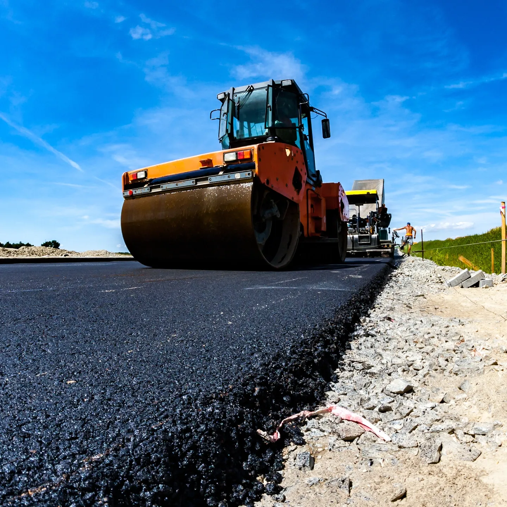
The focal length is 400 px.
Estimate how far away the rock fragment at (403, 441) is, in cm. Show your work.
Edge pixels: (392, 440), (416, 440)
Real size ≈ 8.1 cm
Size in the image = 416 − 392 = 24 px
Depth = focal length × real size / size in the image = 400 × 8.1 / 24 = 135.0 cm
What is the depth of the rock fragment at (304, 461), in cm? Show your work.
Edge pixels: (294, 460), (314, 460)
Real size ≈ 5.9 cm
Size in the image = 314 − 294 = 20 px
Depth = focal length × real size / size in the image = 400 × 5.9 / 20 = 118.0 cm
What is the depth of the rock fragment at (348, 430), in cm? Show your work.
Edge pixels: (332, 430), (365, 430)
Real size ≈ 11.1 cm
Size in the image = 365 − 332 = 33 px
Depth = focal length × real size / size in the image = 400 × 11.1 / 33 = 134.5 cm
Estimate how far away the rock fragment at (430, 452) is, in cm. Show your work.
Edge pixels: (431, 437), (431, 463)
Real size ≈ 8.3 cm
Size in the image = 463 − 437 = 26 px
Depth = focal length × real size / size in the image = 400 × 8.3 / 26 = 127.7 cm
